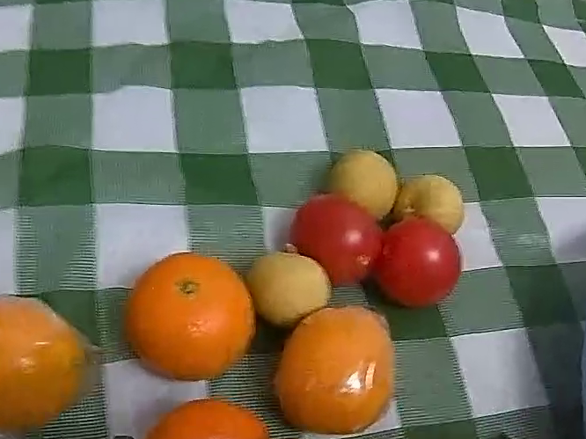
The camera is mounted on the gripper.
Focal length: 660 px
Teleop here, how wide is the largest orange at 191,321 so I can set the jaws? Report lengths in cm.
3.9 centimetres wide.
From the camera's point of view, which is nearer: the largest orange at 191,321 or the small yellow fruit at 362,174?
The largest orange is closer to the camera.
